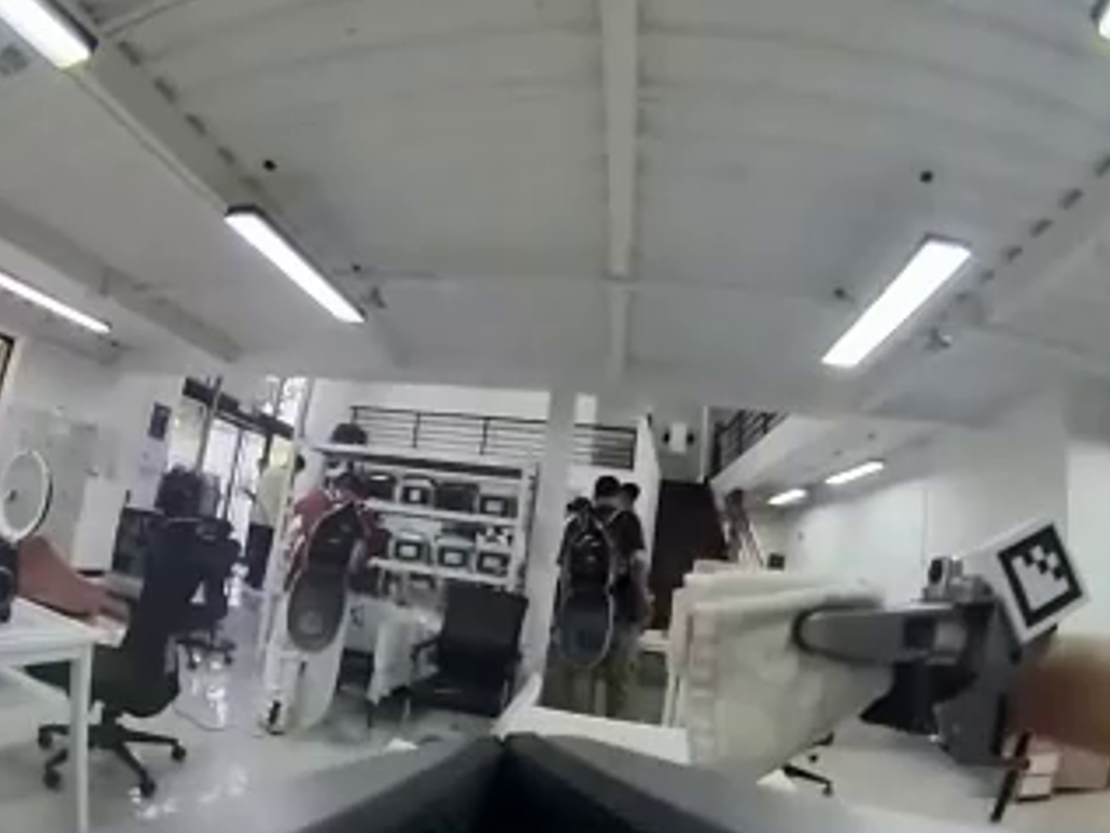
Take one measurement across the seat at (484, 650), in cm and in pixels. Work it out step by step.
Real size ≈ 50.3 cm
Endpoints: (432, 640), (518, 657)
Apparent size = √((518 - 432)² + (657 - 640)²) = 88 px
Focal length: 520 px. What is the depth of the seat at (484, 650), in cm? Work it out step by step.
Distance = focal length × real size / apparent size = 520 × 50.3 / 88 = 297.2 cm
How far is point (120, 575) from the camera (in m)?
5.179
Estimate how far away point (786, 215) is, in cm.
210.0
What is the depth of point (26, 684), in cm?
228.9
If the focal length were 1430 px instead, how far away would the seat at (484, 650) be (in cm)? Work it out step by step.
Distance = focal length × real size / apparent size = 1430 × 50.3 / 88 = 817.4 cm
